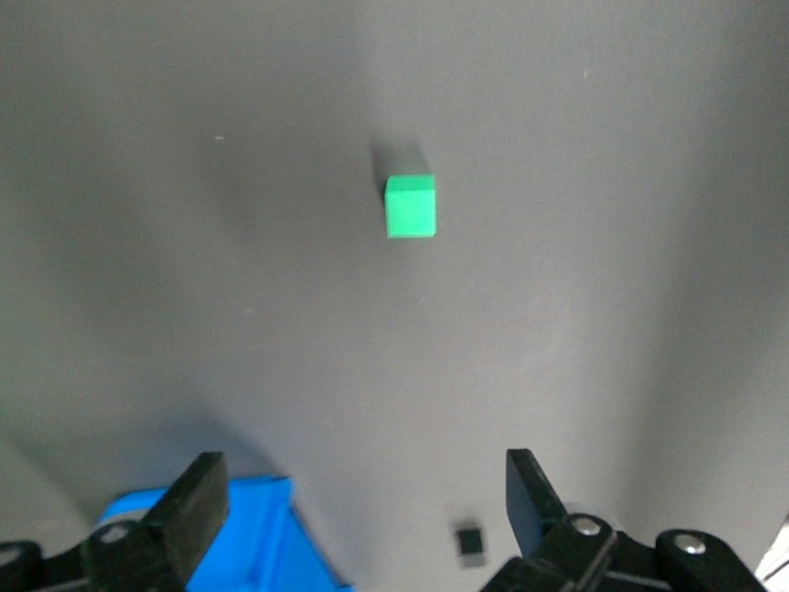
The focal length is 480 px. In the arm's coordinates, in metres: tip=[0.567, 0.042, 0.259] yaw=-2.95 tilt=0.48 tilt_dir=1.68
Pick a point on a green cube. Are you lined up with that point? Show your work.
Green cube: at (409, 196)
Spot straight below the gripper: (394, 219)
Gap right in the picture ≈ 0.013 m
Gap up in the picture ≈ 0.018 m
Picture right, in the arm's axes = (cos(yaw), sin(yaw)) = (cos(-2.95), sin(-2.95)) = (-0.982, -0.190)
Picture up, in the arm's axes = (-sin(yaw), cos(yaw)) = (0.190, -0.982)
Move = gap right * picture right + gap up * picture up = 0.013 * (-0.982, -0.190) + 0.018 * (0.190, -0.982) = (-0.009, -0.020) m
New position = tip + move = (0.567, 0.042) + (-0.009, -0.020) = (0.558, 0.022) m
Distance to move = sqrt((-0.009)^2 + (-0.020)^2) = 0.022 m
Lined up (within 0.02 m)? 0.022 >= 0.02, so no
